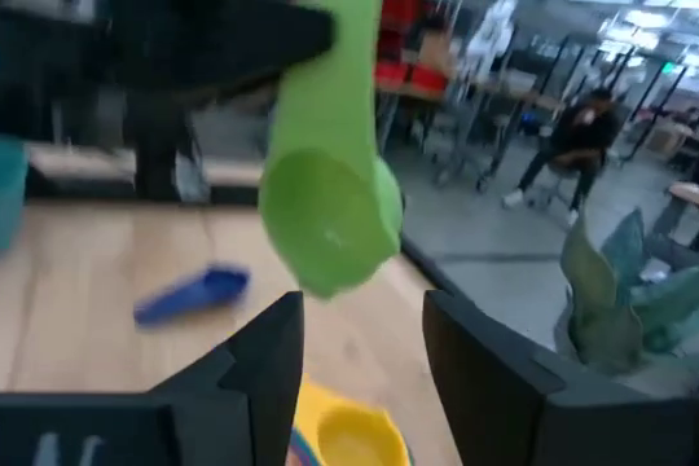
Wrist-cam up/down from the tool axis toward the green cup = up
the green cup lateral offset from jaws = 0.7 cm left
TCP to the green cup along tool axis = 5.1 cm
